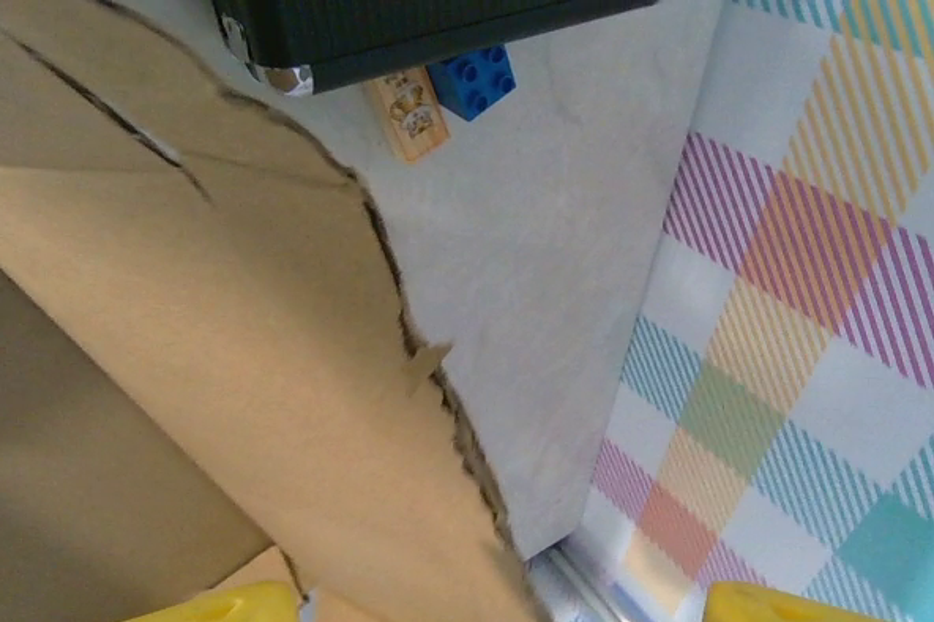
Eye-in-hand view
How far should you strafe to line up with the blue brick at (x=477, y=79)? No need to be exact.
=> Left 9 mm.
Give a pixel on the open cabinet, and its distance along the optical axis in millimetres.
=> The camera can't see the open cabinet from here.
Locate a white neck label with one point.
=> I can't find the white neck label in this picture.
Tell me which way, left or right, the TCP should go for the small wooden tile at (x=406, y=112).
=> Left.
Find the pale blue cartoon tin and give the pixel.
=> The camera can't see the pale blue cartoon tin from here.
